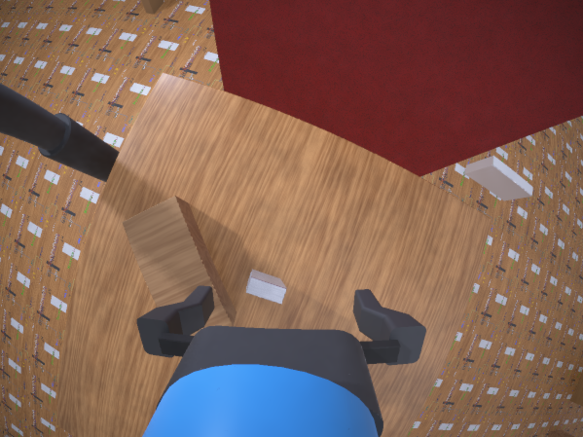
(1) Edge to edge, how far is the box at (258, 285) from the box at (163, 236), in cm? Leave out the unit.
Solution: 4
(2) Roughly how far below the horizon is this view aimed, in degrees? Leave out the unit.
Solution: 82
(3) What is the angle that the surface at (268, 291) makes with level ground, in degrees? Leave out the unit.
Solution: 0
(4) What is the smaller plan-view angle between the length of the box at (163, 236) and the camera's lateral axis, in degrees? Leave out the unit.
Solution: 66
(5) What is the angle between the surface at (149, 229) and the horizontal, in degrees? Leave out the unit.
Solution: 0
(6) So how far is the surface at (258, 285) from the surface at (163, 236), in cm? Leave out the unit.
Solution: 14
